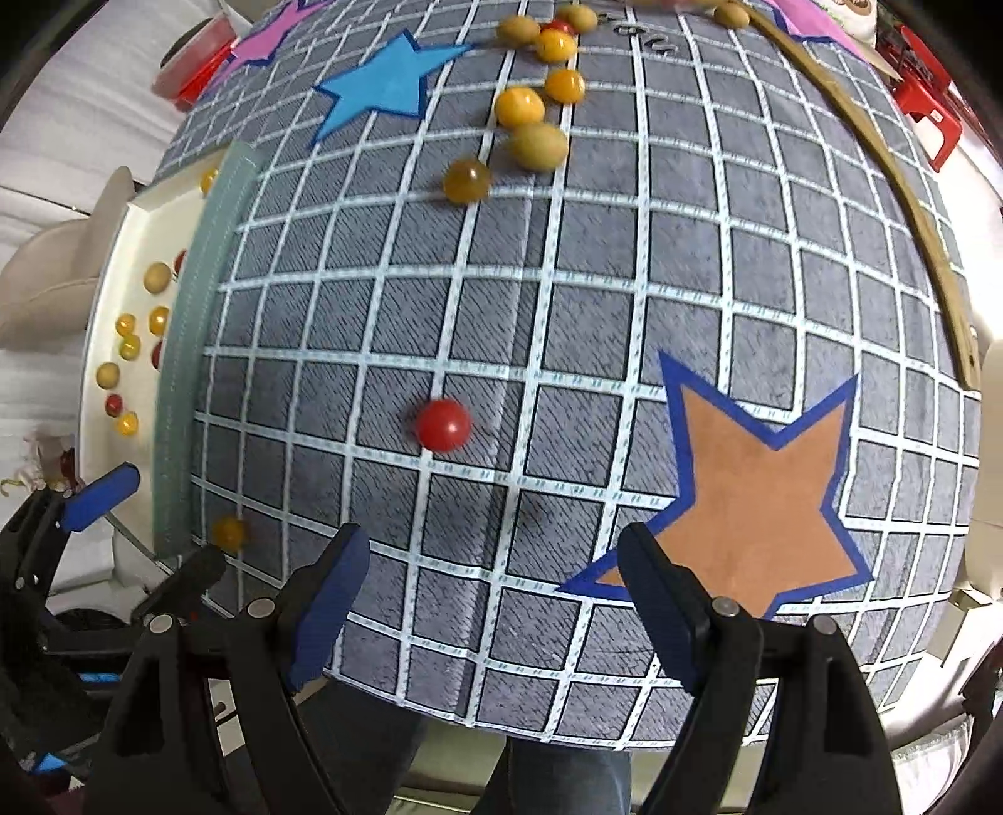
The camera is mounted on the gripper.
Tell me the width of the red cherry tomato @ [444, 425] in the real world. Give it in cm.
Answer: around 2.2 cm
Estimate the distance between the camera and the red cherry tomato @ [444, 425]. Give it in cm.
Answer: around 14.5 cm
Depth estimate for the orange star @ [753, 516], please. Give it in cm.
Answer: around 13.2 cm
